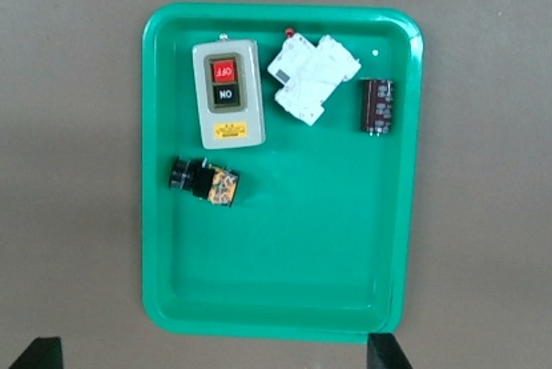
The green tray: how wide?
0.258 meters

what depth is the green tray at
0.532 meters

